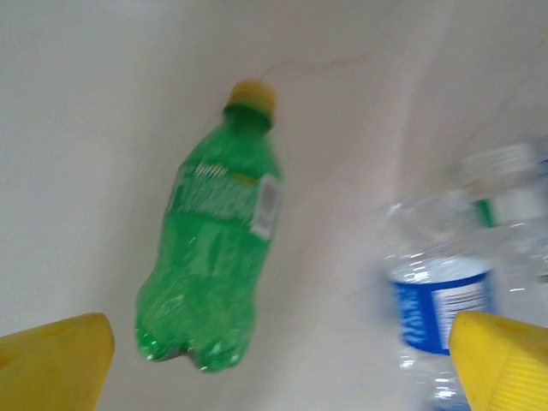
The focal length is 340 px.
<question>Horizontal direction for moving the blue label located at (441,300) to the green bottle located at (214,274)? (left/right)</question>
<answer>left</answer>
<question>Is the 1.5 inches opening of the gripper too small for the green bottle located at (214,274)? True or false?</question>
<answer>true</answer>
